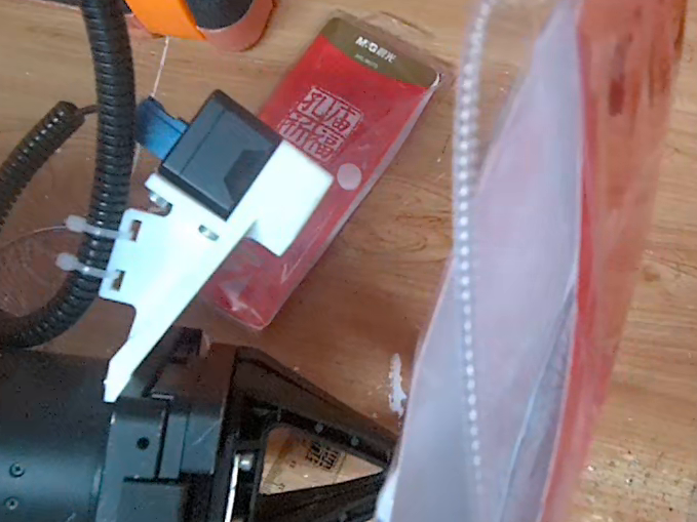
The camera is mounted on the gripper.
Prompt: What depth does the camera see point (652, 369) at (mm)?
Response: Approximately 307 millimeters.

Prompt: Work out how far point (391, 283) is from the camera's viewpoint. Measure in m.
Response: Looks like 0.353 meters.

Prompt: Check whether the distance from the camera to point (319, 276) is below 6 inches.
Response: no

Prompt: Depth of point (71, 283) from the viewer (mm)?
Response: Its depth is about 223 millimeters.

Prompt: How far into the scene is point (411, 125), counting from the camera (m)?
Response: 0.379 meters from the camera.

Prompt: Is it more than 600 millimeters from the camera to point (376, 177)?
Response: no

